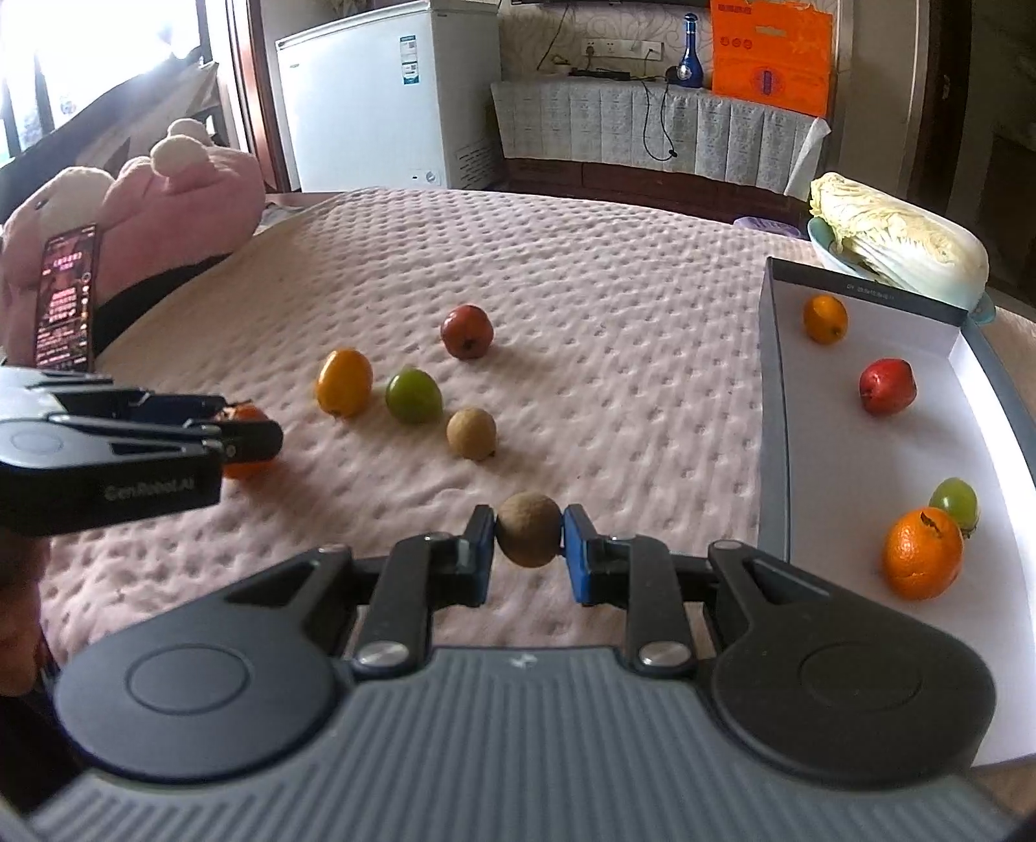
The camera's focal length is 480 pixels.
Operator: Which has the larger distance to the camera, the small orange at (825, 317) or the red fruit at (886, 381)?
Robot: The small orange is the more distant one.
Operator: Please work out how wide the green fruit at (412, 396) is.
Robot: roughly 2.9 cm
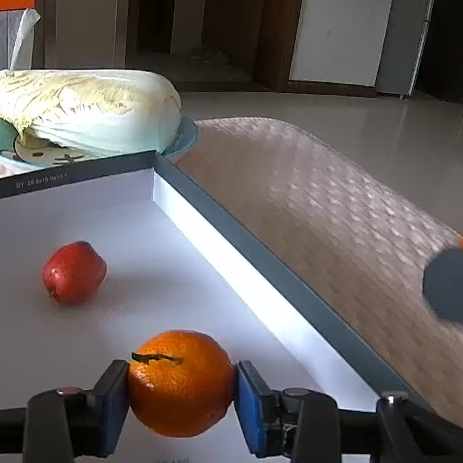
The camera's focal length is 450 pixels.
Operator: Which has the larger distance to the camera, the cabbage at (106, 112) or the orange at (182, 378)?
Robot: The cabbage is the more distant one.
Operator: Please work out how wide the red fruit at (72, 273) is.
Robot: roughly 3.5 cm
